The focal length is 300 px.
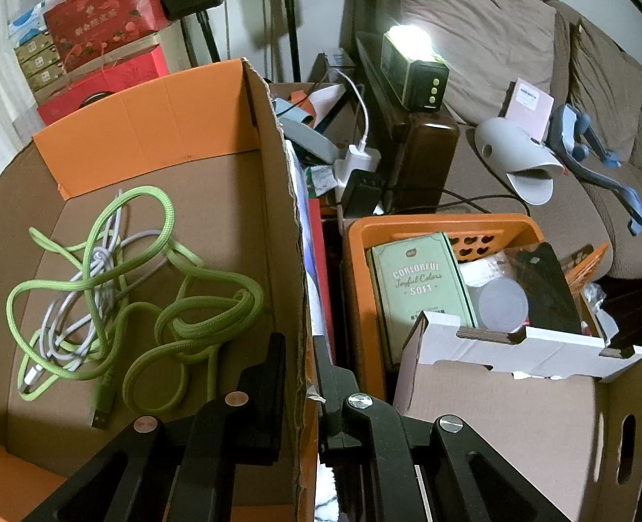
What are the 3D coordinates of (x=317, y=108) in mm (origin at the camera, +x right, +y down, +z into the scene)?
(-1, -344, 612)

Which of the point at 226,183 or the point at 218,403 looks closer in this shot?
the point at 218,403

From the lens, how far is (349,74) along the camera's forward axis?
2.255 ft

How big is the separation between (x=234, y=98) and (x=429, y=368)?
27.2 cm

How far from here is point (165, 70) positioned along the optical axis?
19.09 inches

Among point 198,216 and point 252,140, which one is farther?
point 252,140

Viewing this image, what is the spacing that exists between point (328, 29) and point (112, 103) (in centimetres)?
90.5

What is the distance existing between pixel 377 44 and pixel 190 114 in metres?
0.605

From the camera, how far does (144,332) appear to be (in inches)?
6.40

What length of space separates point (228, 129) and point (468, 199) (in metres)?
0.421

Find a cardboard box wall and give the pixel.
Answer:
[287,233]

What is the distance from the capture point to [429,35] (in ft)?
1.725

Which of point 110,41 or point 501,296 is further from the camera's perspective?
point 110,41

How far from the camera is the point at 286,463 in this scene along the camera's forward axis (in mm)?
122

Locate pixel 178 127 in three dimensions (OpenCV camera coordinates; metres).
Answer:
(-0.126, -0.122, 0.228)

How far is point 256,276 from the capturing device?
186 millimetres

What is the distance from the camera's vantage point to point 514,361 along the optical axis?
0.613 feet

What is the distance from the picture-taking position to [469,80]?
57.4cm
